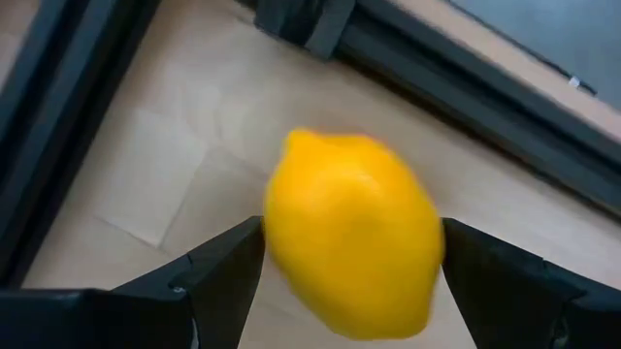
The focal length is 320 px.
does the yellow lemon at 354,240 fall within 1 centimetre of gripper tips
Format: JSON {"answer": false}
